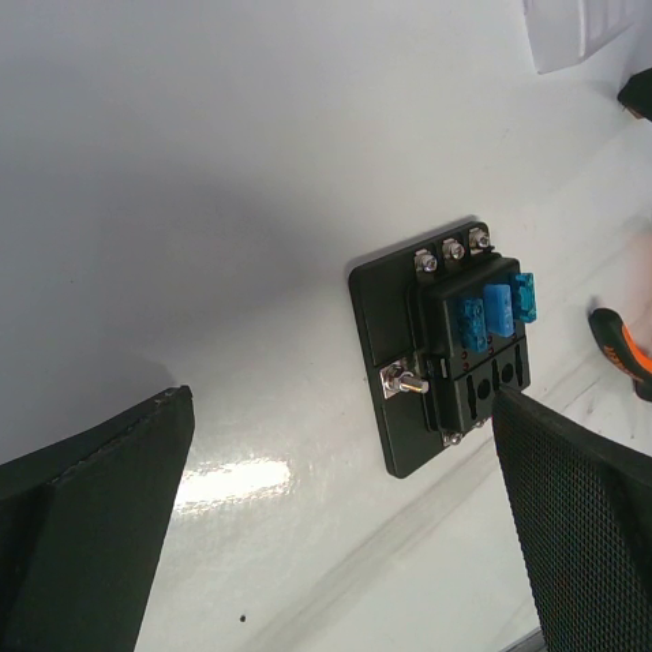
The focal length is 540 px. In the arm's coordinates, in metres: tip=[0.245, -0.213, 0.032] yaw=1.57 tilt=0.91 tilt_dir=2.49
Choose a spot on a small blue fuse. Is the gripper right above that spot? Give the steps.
Small blue fuse: pixel (524, 283)
Going straight down, the gripper lands at: (273, 374)
Gap right in the picture ≈ 0.091 m
Gap up in the picture ≈ 0.025 m
Picture right, in the arm's axes = (cos(yaw), sin(yaw)) = (cos(1.57), sin(1.57)) = (0.001, 1.000)
Picture up, in the arm's axes = (-sin(yaw), cos(yaw)) = (-1.000, 0.001)
Move = gap right * picture right + gap up * picture up = 0.091 * (0.001, 1.000) + 0.025 * (-1.000, 0.001) = (-0.025, 0.091) m
Goal = tip + move = (0.245, -0.213) + (-0.025, 0.091) = (0.220, -0.122) m
Distance to move = sqrt((-0.025)^2 + 0.091^2) = 0.094 m
Lined up (within 0.02 m)? 0.094 >= 0.02, so no
